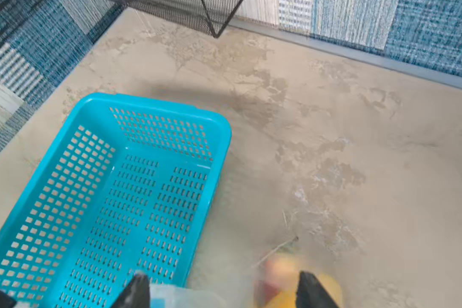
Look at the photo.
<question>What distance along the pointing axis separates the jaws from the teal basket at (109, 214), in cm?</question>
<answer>29.3cm</answer>
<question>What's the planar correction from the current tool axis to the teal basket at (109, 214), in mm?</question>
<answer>176mm to the left / 232mm down</answer>
